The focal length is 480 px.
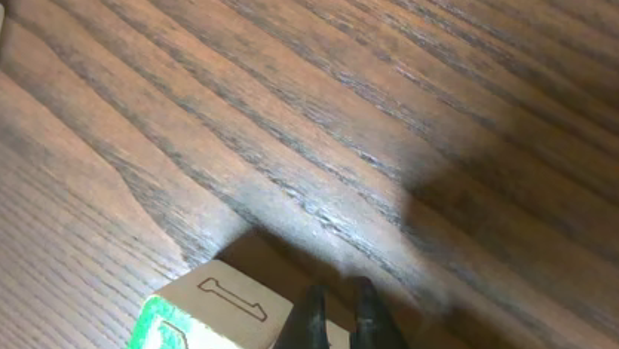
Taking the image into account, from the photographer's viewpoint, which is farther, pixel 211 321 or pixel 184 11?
pixel 184 11

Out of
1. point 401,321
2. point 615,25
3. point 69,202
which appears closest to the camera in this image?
point 615,25

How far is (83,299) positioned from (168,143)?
5.9 centimetres

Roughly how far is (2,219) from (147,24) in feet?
0.275

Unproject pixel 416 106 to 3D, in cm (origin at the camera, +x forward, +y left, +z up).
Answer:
(12.2, -2.7, 1.7)

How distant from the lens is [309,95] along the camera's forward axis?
129 millimetres

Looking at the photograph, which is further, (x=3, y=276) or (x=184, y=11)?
(x=3, y=276)

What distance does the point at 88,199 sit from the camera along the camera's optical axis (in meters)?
0.154

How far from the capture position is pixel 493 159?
117 millimetres

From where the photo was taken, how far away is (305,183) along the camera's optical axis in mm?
132

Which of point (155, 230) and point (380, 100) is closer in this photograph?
point (380, 100)

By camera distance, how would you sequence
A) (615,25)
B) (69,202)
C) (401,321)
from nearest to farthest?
(615,25)
(401,321)
(69,202)

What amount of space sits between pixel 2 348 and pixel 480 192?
0.540 ft

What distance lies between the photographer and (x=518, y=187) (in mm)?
116

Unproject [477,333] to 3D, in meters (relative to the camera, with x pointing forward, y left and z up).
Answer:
(0.123, -0.043, -0.040)

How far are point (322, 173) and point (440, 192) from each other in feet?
0.102

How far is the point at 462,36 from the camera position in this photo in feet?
0.383

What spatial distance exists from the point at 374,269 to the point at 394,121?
4.0cm

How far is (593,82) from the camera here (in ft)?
0.358

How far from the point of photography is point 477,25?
0.115m

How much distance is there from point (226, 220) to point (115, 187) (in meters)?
0.038

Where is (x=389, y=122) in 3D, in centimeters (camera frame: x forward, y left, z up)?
(12.4, -2.1, 1.4)

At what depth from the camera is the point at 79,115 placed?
0.152 metres
